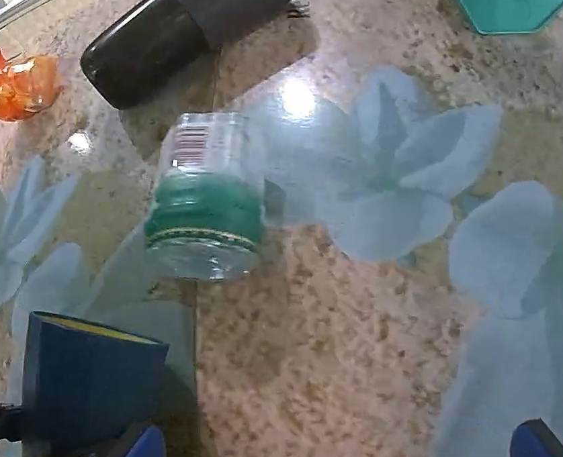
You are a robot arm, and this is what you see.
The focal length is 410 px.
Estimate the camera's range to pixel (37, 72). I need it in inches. 13
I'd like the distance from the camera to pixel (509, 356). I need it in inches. 7
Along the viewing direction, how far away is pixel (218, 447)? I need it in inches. 8
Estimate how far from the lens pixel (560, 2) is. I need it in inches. 9
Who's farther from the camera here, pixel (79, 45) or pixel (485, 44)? pixel (79, 45)
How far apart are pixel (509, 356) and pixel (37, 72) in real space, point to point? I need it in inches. 18
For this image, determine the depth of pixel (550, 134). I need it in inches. 9
